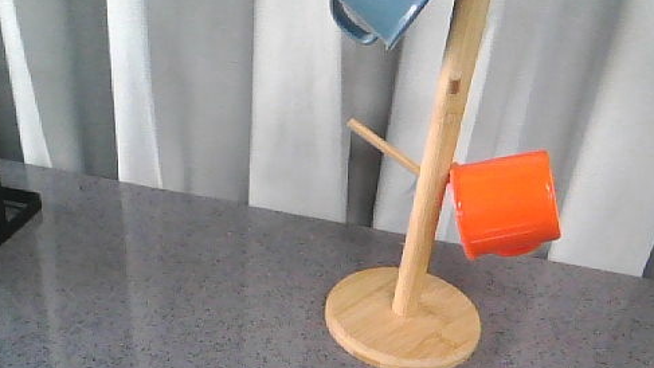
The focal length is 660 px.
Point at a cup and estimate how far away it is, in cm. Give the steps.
Pixel: (506, 215)
Edges: (457, 214), (555, 198)
Apparent span = sqrt((555 - 457)**2 + (214 - 198)**2) = 99 px
True span ~ 6.8 cm
Depth = focal length * true span / apparent span = 660 * 6.8 / 99 = 45.3 cm
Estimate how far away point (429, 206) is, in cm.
49.0
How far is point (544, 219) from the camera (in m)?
0.461
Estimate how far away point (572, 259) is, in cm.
67.4
